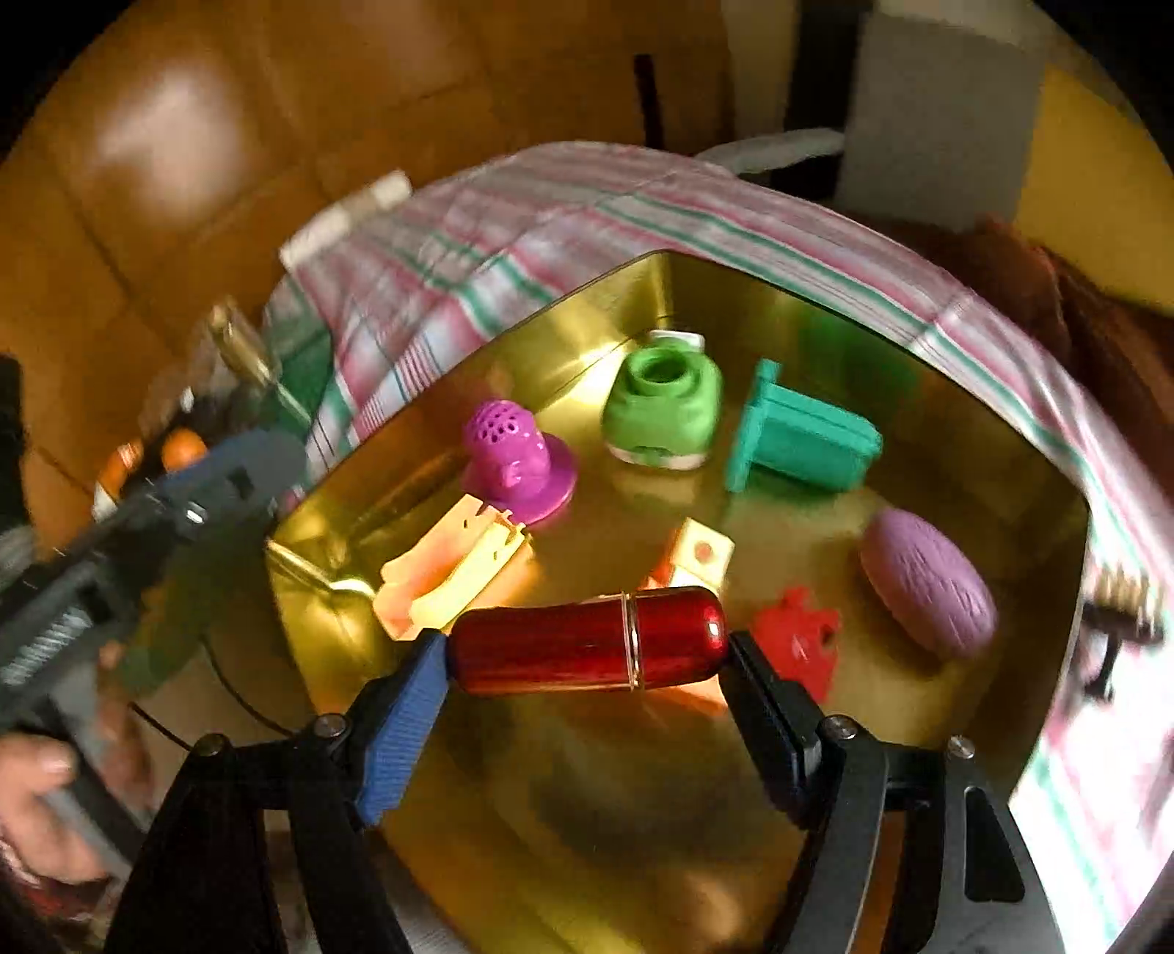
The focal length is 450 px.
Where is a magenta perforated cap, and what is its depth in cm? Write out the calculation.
Location: (513, 459)
Endpoints: (463, 429), (570, 497)
Span in the image = √((570 − 463)² + (497 − 429)²) = 127 px
Actual span ≈ 5.6 cm
Distance = focal length × actual span ÷ span in the image = 450 × 5.6 ÷ 127 = 19.8 cm
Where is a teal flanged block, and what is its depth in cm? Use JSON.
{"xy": [800, 434], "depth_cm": 16.5}
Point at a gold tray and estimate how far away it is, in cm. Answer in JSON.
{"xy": [807, 337], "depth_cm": 19.8}
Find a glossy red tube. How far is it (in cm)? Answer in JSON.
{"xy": [588, 642], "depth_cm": 10.3}
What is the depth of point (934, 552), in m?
0.134
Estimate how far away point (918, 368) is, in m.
0.156
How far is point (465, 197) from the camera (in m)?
0.497
